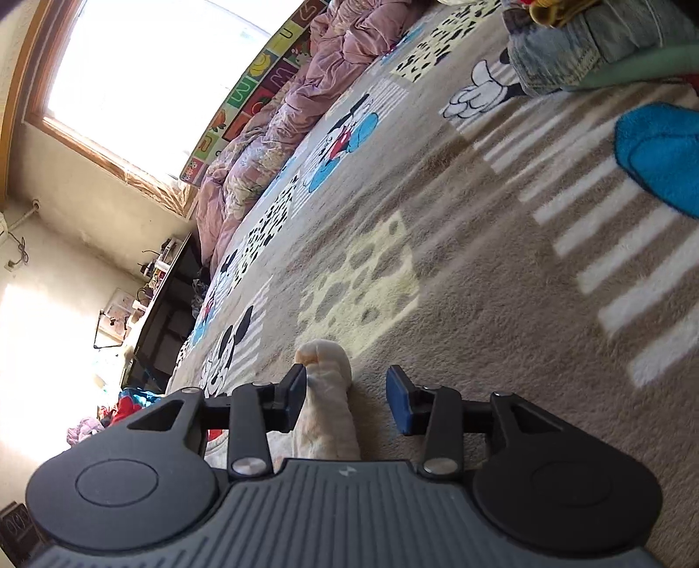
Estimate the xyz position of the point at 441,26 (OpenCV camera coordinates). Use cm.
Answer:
(20.8, -58.3, 50.3)

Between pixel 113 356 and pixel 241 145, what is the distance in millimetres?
1361

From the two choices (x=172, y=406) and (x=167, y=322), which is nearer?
(x=172, y=406)

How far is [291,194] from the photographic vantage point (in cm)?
69.1

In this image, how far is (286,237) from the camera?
0.525 metres

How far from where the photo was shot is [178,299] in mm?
2178

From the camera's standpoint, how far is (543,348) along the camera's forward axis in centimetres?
10.9

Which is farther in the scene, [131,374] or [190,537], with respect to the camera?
[131,374]

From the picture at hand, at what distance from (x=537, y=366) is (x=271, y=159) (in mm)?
1254

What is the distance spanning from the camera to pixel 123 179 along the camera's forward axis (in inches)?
60.94

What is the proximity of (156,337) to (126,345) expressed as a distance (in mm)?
834

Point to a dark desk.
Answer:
[166, 306]

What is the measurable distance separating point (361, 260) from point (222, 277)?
796mm

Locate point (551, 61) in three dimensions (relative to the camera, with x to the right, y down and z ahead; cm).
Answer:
(12.6, -14.2, 12.9)

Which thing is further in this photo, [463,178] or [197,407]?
[463,178]

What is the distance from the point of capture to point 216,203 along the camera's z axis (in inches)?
55.45

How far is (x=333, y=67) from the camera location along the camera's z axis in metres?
0.995

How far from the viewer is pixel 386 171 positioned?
317 millimetres
